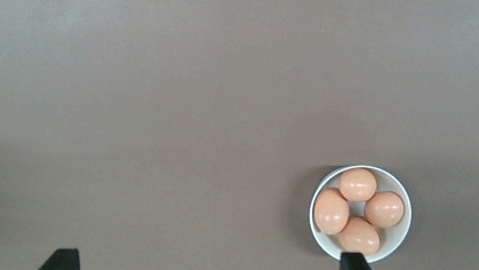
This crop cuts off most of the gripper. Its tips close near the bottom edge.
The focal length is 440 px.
the orange-brown egg near (358,238) side-to-side offset from the fingertips (centimetres)	right: 14.6
the top egg near (358,184) side-to-side offset from the fingertips (centimetres)	right: 14.8
the bowl near (391,236) side-to-side offset from the fingertips (centimetres)	right: 19.0
fingertip approach distance the top egg near (358,184) (centimetres)	33.9
